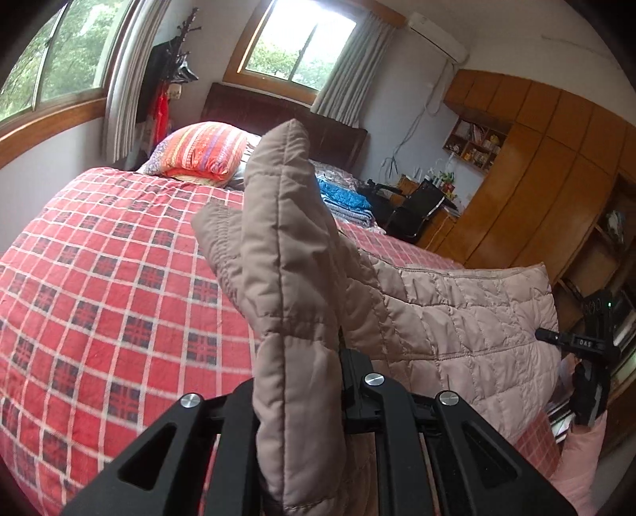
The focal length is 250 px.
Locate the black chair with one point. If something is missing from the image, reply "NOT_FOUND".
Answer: (417, 210)
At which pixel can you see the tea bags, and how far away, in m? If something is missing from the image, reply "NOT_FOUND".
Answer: NOT_FOUND
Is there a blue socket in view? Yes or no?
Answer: no
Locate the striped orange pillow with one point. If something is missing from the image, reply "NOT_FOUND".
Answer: (203, 155)
